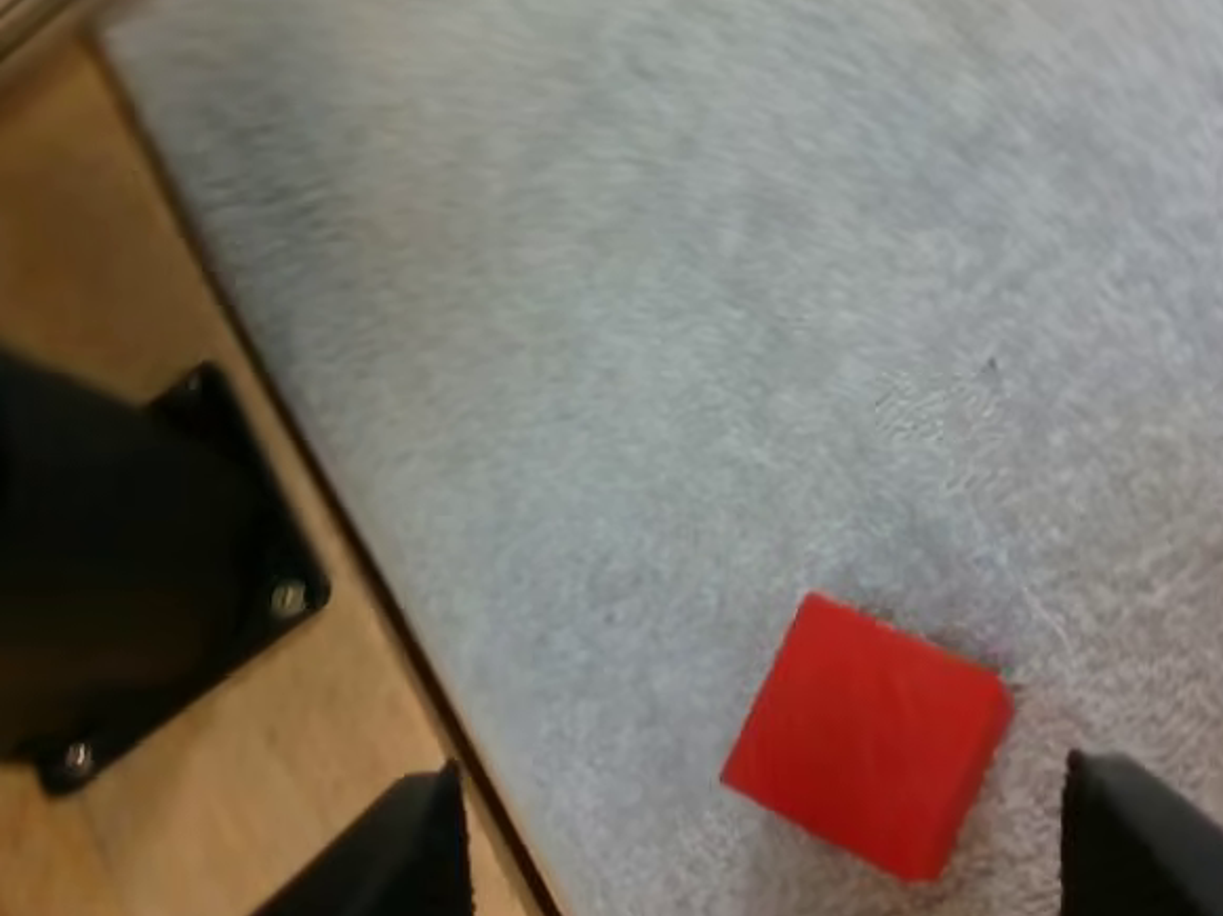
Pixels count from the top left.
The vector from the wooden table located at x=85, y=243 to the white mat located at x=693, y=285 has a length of 18.3 centimetres.
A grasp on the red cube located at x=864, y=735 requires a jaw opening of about 4.2 centimetres.
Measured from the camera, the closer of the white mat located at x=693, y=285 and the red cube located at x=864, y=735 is the red cube.
